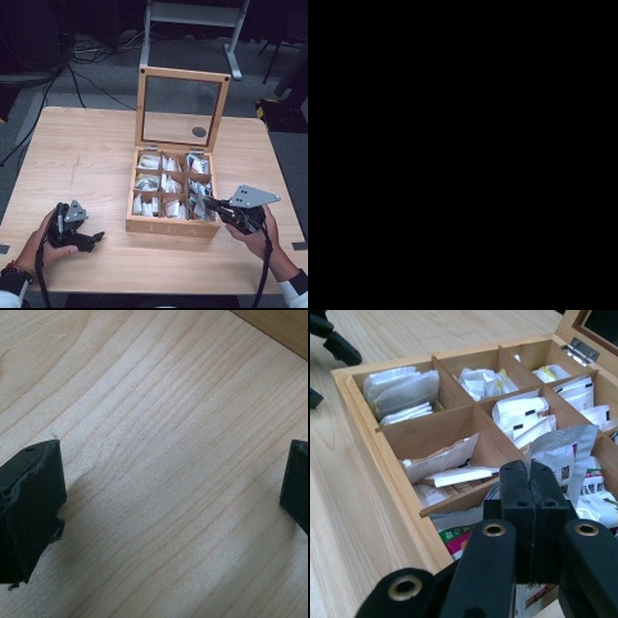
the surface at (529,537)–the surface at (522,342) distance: 254 mm.
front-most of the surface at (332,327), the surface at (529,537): The surface at (529,537).
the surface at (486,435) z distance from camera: 204 mm.
